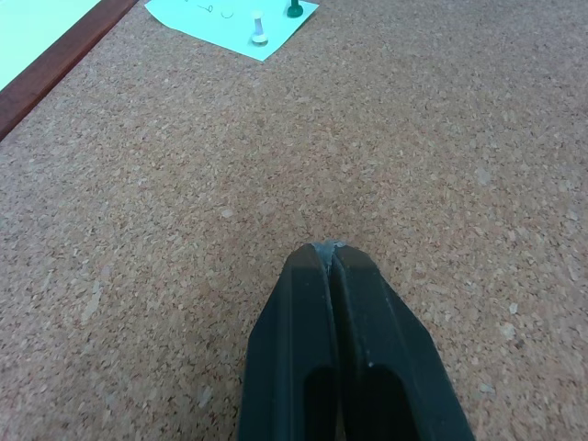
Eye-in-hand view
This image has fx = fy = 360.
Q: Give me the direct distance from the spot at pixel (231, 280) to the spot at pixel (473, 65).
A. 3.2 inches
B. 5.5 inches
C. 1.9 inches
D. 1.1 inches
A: B
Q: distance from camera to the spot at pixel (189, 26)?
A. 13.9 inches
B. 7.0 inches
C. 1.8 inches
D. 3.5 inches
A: B
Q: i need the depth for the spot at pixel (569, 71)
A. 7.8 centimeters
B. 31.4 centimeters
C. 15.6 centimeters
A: C
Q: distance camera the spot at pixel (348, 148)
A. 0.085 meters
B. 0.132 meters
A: B
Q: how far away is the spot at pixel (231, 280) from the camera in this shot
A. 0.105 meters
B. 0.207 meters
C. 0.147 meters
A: A
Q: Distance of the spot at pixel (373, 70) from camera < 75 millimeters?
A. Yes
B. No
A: B
